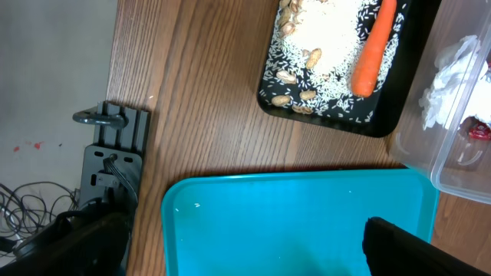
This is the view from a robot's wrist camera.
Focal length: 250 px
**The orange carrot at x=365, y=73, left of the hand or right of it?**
right

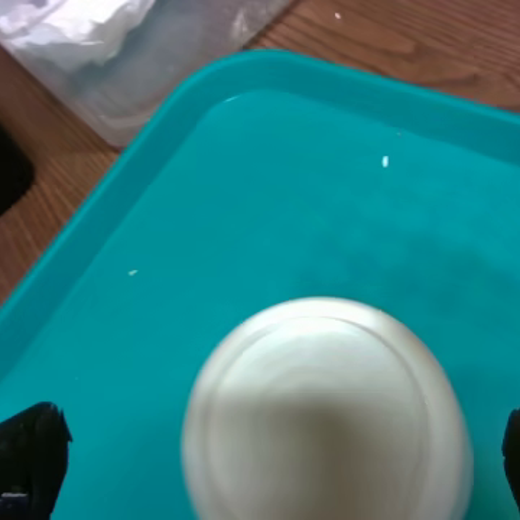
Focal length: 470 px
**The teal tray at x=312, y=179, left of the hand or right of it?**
right

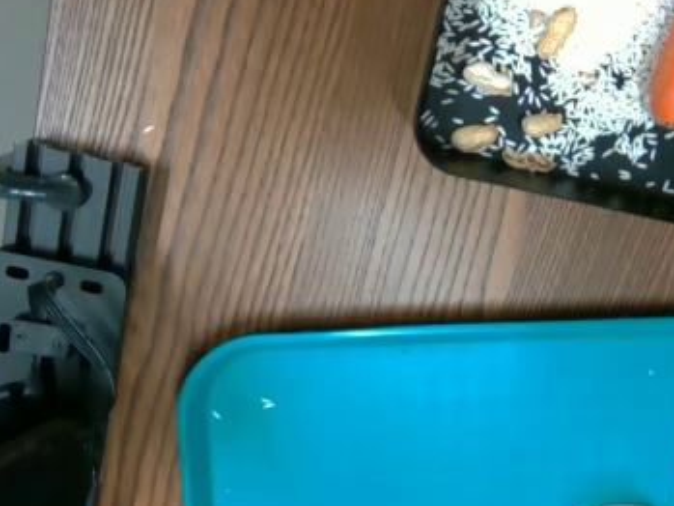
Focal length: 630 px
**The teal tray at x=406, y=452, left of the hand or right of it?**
right

